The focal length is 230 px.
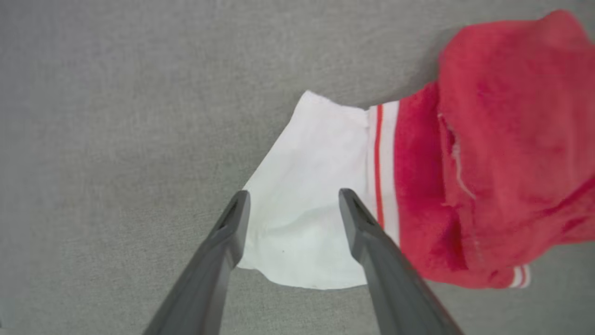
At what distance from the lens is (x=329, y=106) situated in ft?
0.517

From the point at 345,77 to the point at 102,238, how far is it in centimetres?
22.2

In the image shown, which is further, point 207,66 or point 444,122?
point 207,66

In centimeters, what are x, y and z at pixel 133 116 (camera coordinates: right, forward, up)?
(-12.8, 17.7, 3.5)

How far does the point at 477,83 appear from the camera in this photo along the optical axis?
130 millimetres

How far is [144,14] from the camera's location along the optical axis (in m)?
0.183

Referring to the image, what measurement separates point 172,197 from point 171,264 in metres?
0.050

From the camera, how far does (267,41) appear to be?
0.169m

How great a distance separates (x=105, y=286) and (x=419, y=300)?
22.6 cm

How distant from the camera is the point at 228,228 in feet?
0.259

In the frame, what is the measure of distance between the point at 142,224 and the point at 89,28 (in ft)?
0.583

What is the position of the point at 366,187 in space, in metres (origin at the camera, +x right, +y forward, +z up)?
(0.047, 0.155, -0.018)

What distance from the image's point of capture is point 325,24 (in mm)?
165

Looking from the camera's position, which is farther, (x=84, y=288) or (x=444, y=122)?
(x=84, y=288)

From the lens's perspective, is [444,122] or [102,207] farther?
[102,207]

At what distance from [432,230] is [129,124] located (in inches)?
9.07

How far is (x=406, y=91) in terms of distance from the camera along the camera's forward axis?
0.513ft

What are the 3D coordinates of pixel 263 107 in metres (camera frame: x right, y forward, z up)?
(-0.024, 0.166, 0.039)

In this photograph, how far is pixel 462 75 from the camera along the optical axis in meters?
0.132

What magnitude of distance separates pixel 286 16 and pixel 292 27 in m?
0.010

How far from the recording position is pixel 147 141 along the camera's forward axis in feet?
0.571
